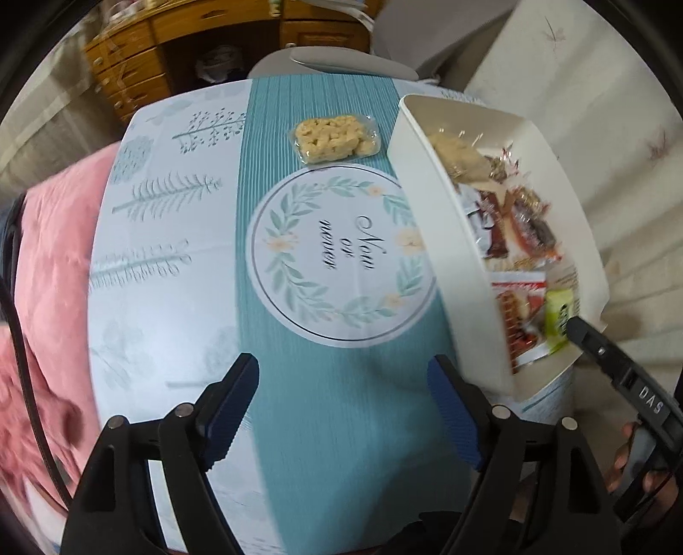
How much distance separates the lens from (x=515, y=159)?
31.4cm

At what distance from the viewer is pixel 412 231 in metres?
0.275

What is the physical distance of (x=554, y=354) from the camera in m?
0.214

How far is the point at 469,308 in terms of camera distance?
0.211m

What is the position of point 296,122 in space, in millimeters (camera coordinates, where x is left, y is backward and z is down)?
(57, -288, -216)

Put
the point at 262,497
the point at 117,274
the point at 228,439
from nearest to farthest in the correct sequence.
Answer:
the point at 228,439 → the point at 262,497 → the point at 117,274

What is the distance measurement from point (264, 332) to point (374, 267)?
12.4 centimetres

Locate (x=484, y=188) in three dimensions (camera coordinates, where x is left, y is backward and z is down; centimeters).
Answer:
(-16.9, -25.9, -11.8)

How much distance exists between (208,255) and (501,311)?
29.0cm

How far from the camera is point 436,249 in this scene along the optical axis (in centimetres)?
24.4

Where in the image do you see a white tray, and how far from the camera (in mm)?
(431,179), 212 mm

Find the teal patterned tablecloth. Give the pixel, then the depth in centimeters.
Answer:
(299, 384), 22.8 centimeters

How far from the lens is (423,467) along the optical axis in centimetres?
22.4

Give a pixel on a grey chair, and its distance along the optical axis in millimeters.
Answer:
[342, 64], 314 millimeters

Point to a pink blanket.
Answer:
(47, 278)

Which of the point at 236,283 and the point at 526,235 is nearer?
the point at 236,283

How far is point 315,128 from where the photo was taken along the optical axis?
0.845 ft

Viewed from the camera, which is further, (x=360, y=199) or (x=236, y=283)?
(x=360, y=199)

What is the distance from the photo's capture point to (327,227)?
0.262 metres

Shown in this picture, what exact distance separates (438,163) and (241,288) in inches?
8.32

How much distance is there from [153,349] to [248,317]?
4.38 inches
